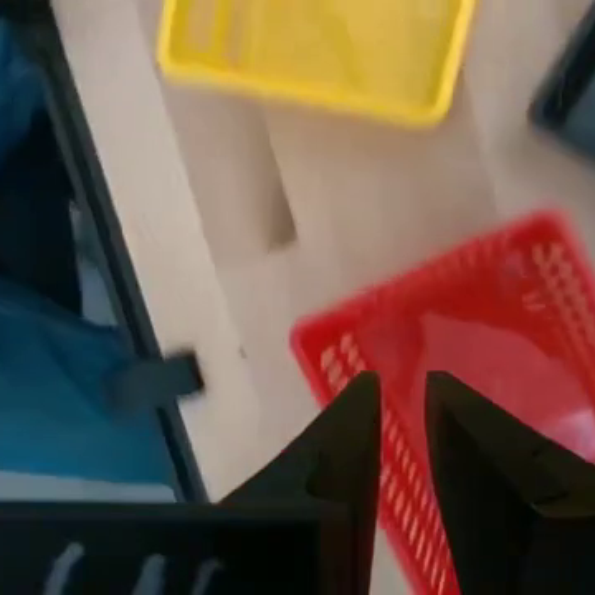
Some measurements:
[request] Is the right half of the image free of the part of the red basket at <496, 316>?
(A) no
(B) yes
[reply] (A)
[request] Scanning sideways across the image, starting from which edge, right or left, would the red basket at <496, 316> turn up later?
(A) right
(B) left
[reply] (B)
